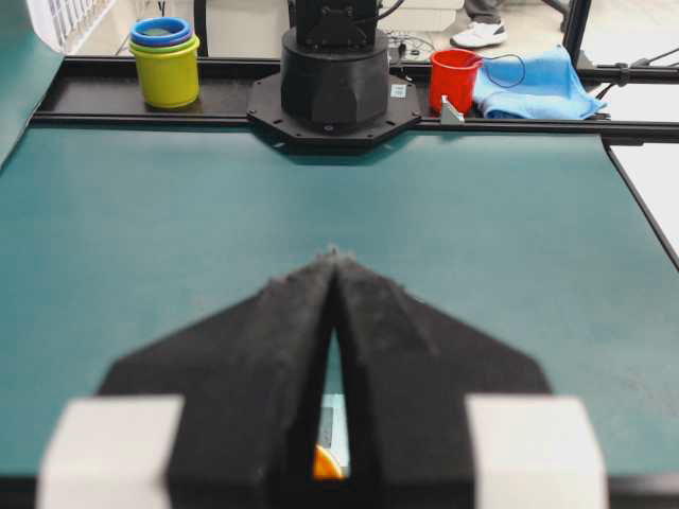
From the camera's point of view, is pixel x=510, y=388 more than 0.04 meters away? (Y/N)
Y.
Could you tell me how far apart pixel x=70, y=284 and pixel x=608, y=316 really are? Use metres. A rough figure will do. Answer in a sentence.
The actual distance between pixel x=70, y=284 and pixel x=608, y=316 is close to 0.43 meters.
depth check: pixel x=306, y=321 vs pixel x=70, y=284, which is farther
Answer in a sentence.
Seen from the camera, of pixel x=306, y=321 and pixel x=70, y=284 the further one is pixel x=70, y=284.
